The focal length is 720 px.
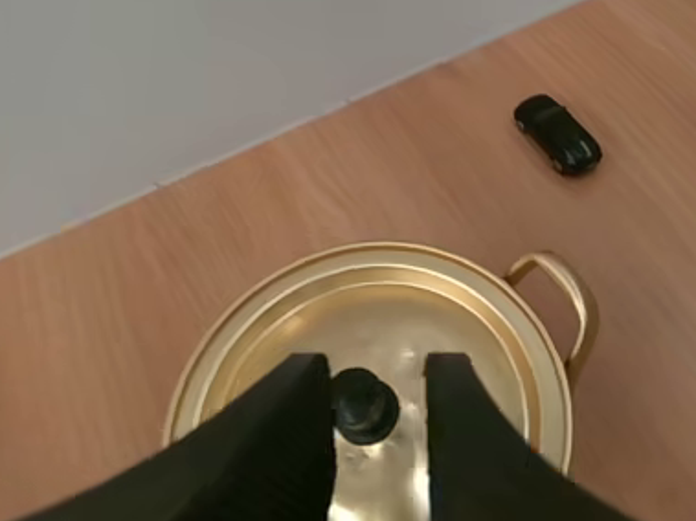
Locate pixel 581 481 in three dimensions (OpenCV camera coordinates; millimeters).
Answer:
(112, 107, 340)

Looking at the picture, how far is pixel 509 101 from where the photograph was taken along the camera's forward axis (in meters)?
0.468

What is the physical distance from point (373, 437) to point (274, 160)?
0.795ft

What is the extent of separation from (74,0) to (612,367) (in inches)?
13.01

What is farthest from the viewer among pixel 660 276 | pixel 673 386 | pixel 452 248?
pixel 452 248

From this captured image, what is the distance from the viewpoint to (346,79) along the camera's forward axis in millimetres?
479

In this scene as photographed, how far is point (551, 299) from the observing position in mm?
390

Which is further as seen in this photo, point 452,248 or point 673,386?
point 452,248

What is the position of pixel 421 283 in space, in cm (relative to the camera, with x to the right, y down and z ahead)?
(3.4, 1.0, 32.9)

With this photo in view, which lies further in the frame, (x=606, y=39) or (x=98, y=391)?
(x=606, y=39)

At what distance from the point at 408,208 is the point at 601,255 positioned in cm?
12.0

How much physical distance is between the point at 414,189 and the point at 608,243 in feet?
0.408

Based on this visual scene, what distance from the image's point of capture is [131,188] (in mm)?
483

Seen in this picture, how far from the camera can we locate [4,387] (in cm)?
44.0

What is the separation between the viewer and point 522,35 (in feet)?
1.625

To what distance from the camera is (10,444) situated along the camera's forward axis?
42.1 cm

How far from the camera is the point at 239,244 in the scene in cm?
45.6

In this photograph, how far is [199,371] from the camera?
32.7 centimetres

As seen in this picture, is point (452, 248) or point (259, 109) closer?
point (452, 248)

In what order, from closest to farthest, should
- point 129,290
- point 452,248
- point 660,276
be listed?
point 660,276 < point 452,248 < point 129,290

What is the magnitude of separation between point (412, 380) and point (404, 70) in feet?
0.863

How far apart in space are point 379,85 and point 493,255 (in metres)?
0.159

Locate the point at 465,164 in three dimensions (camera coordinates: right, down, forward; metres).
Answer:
(0.075, -0.062, 0.449)
